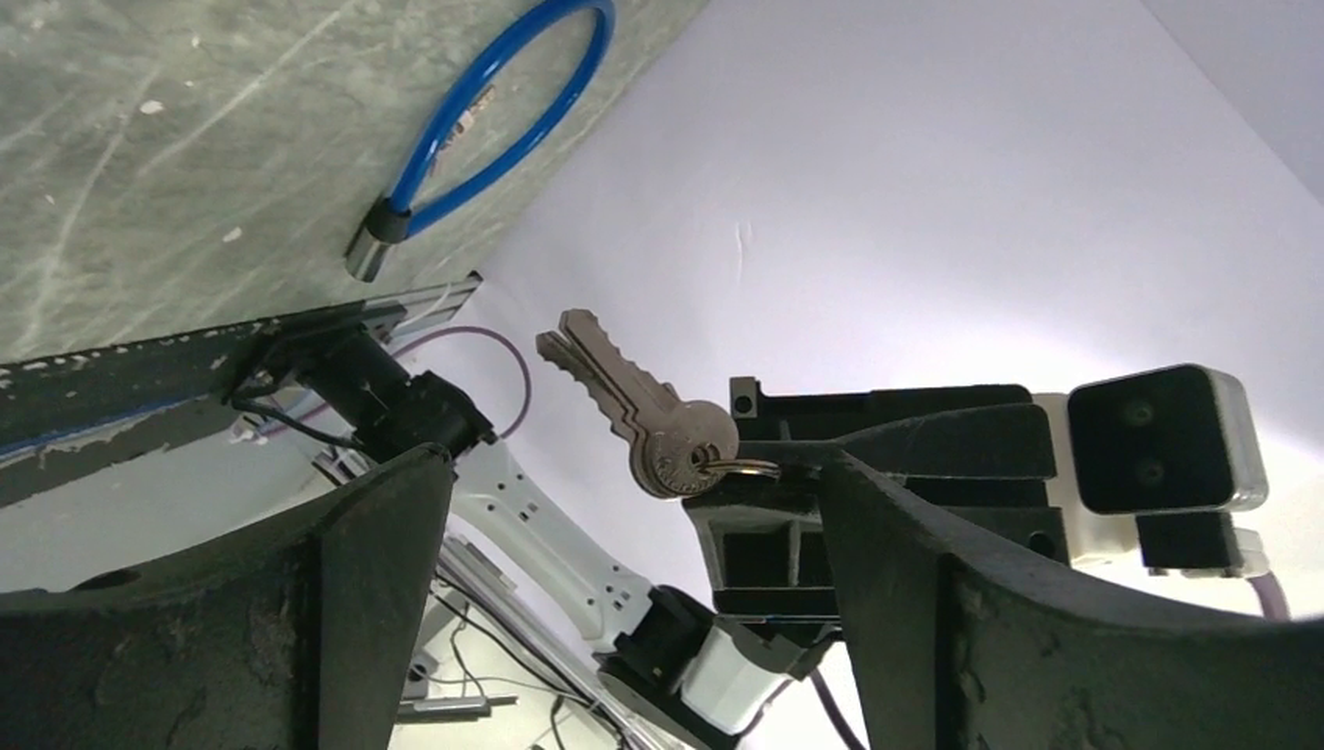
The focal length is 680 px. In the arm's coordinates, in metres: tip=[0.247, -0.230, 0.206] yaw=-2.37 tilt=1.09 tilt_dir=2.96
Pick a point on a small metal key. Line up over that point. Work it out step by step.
Small metal key: pixel (678, 433)
Where the gripper would land: (632, 458)
Offset right in the picture ≈ 0.012 m
Offset up in the picture ≈ 0.009 m
Picture right, in the arm's axes = (cos(yaw), sin(yaw)) = (cos(-2.37), sin(-2.37)) = (-0.717, -0.697)
Picture up, in the arm's axes = (-sin(yaw), cos(yaw)) = (0.697, -0.717)
Move = offset right × picture right + offset up × picture up = 0.012 × (-0.717, -0.697) + 0.009 × (0.697, -0.717) = (-0.002, -0.015) m
Goal = tip + move = (0.247, -0.230) + (-0.002, -0.015) = (0.245, -0.245) m
Length of the move = √((-0.002)² + (-0.015)²) = 0.015 m
Lined up before moving (within 0.02 m)? 0.015 < 0.02, so yes
